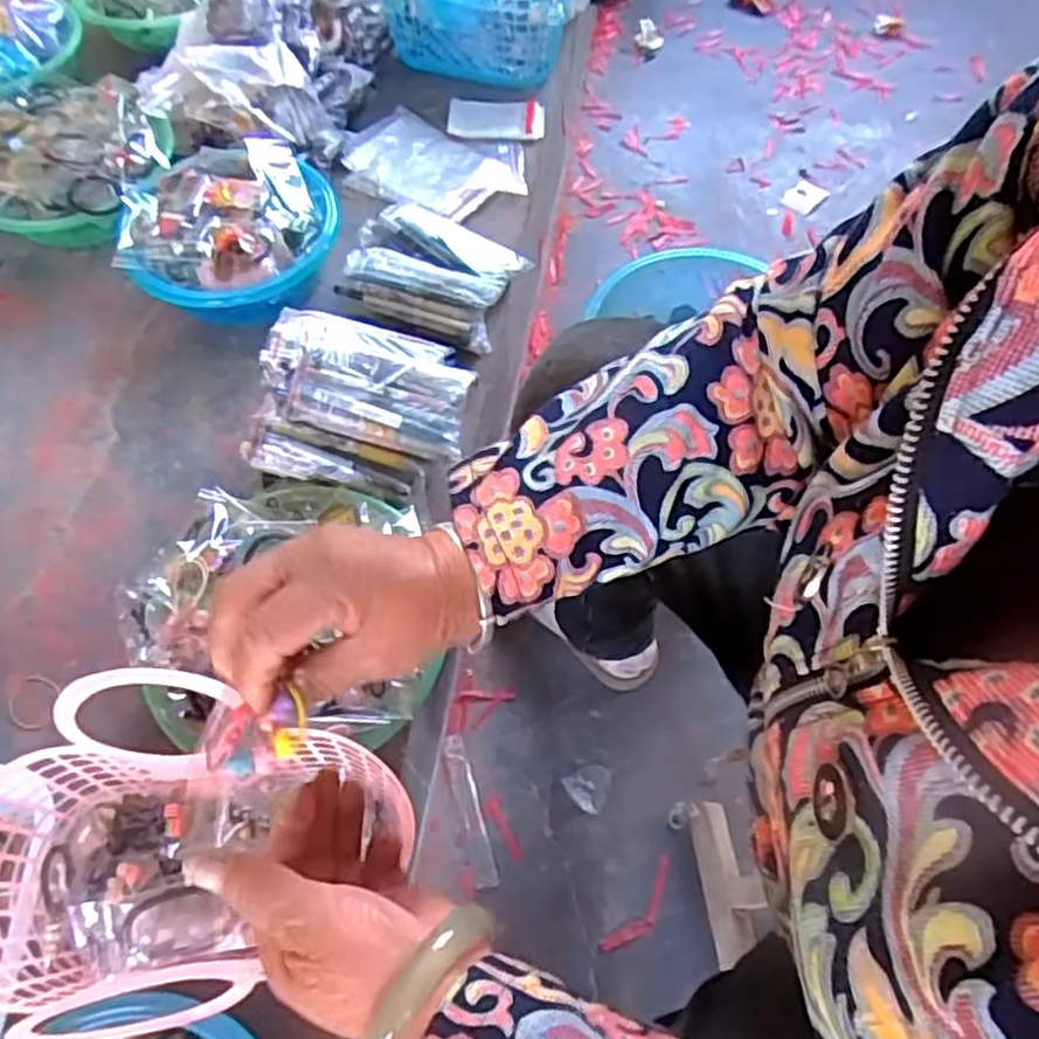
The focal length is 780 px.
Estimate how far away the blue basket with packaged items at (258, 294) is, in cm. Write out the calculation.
Endpoints: (138, 287), (336, 190)
Real size ≈ 24.2 cm
Size in pixels = √((336 − 138)² + (287 − 190)²) = 220 px
Depth = focal length × real size ÷ size in pixels = 780 × 24.2 ÷ 220 = 85.8 cm
